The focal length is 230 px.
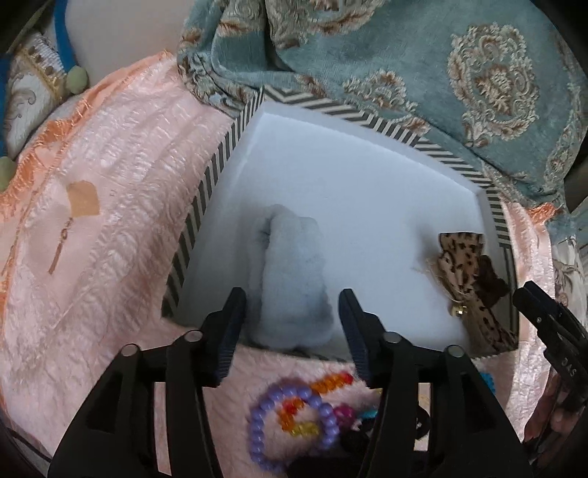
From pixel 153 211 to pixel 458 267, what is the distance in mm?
253

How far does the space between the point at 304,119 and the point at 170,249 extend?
188 millimetres

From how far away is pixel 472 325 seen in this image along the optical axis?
15.3cm

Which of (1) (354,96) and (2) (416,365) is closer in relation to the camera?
(2) (416,365)

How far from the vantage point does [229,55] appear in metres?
0.212

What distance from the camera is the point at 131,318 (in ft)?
0.384

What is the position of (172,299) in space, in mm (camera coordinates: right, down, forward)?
(-67, 33, 113)

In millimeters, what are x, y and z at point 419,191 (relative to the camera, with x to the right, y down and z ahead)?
(142, -55, 218)

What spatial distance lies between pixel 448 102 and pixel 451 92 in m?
0.018

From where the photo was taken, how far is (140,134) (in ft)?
0.624

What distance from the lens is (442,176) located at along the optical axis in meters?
0.239

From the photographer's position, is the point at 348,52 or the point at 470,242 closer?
the point at 470,242

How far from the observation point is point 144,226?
13.9 cm

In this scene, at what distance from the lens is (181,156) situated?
0.175 m

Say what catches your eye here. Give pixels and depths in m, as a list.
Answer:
- pale blue scrunchie (294, 279): 0.120 m
- striped box (206, 191): 0.145 m

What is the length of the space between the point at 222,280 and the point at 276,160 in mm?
117

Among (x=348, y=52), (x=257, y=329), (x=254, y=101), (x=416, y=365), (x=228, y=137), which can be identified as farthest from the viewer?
(x=348, y=52)

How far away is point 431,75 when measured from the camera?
0.207 meters
